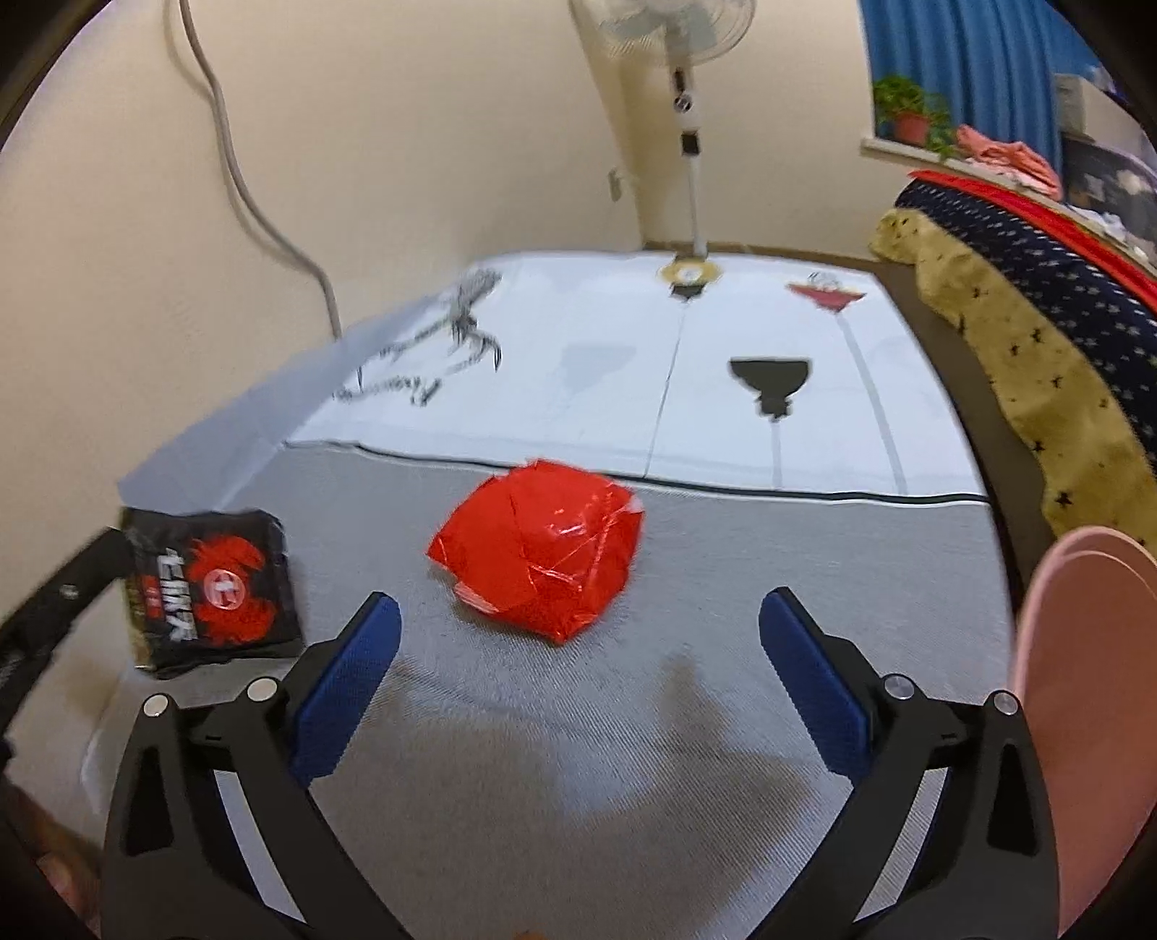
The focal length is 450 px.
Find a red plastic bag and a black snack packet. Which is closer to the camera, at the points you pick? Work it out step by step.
Red plastic bag: at (540, 547), depth ≈ 16.6 cm
Black snack packet: at (207, 588), depth ≈ 13.7 cm
Compare the depths: 13.7 < 16.6
Answer: black snack packet
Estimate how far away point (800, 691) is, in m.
0.082
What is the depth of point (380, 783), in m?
0.125
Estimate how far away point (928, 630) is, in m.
0.127
